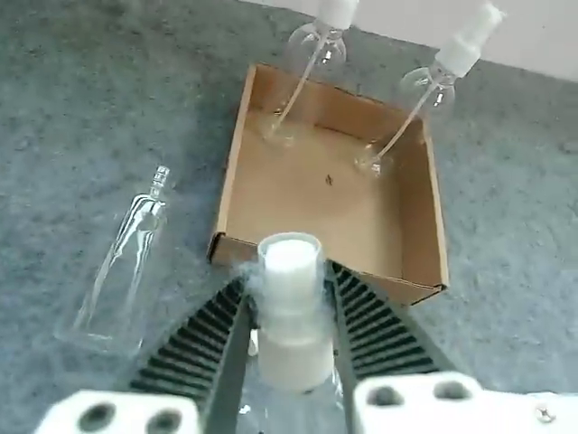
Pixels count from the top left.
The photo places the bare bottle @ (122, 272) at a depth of 23.7 cm.
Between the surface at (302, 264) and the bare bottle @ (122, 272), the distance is 16.0 cm.
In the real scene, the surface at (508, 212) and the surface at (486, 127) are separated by 9.2 cm, point to point.
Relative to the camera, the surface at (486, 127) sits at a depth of 39.2 cm.
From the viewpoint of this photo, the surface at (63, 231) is 23.8 cm away.
